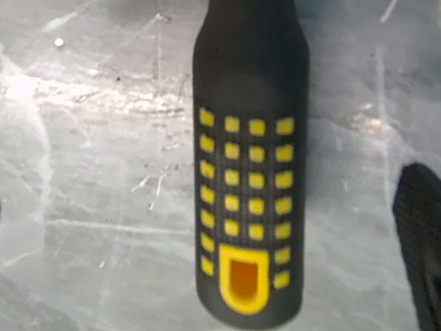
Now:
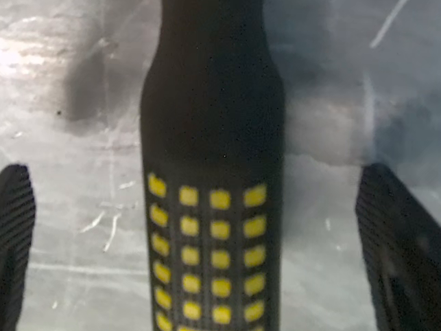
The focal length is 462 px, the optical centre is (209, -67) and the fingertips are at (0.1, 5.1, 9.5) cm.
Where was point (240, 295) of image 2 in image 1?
[272, 215]
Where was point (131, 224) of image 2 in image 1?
[174, 184]
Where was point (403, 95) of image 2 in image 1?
[409, 65]
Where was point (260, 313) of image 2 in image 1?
[288, 233]
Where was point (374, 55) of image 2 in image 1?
[384, 29]
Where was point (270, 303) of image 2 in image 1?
[295, 227]
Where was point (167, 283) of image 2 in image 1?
[212, 205]
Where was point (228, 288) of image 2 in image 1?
[262, 207]
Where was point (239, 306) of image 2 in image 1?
[271, 225]
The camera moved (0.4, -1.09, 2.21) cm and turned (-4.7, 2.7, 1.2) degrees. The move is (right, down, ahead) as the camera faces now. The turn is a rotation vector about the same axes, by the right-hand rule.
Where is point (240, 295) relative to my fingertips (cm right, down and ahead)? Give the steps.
Same point in image 1: (272, 215)
Lens distortion: small
Without the rotation = (272, 215) rotated by (4.7, -2.7, -1.2) degrees = (253, 163)
Disparity in y = 163 - 295 = -132 px
Pixels from centre = 163 - (-67) = 230 px
Depth = (focal length * move down - pixels from centre * move ahead) / disparity = (462 * (-1.09) - 230 * 2.21) / (-132) = (-503.58 - 508.3) / (-132) = -1011.88 / (-132) = 7.7 cm
Right of the camera ~ 0.5 cm
Down from the camera ~ 5.6 cm
Offset = (right, down, depth) - fingertips = (0.5, 5.6, 7.7) - (0.1, 5.1, 9.5) = (0.4, 0.5, -1.8) cm
Between the fingers? yes
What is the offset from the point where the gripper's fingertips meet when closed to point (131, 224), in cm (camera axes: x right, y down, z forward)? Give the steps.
Same point in image 1: (174, 184)
Lens distortion: small
Without the rotation = (174, 184) rotated by (4.7, -2.7, -1.2) degrees = (159, 139)
Disparity in y = 139 - 224 = -85 px
Pixels from centre = 139 - (-67) = 206 px
Depth = (focal length * move down - pixels from centre * move ahead) / disparity = (462 * (-1.09) - 206 * 2.21) / (-85) = (-503.58 - 455.26) / (-85) = -958.84 / (-85) = 11.3 cm
Right of the camera ~ -1.9 cm
Down from the camera ~ 6.6 cm
Offset = (right, down, depth) - fingertips = (-1.9, 6.6, 11.3) - (0.1, 5.1, 9.5) = (-2.0, 1.5, 1.8) cm
Between the fingers? no
